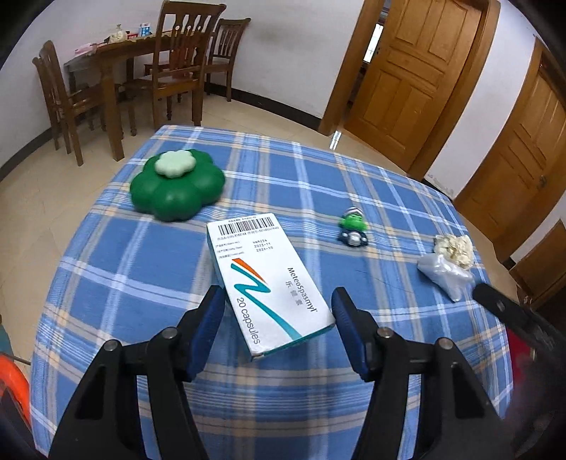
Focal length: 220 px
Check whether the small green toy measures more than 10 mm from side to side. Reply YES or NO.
YES
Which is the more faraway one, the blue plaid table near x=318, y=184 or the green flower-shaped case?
blue plaid table
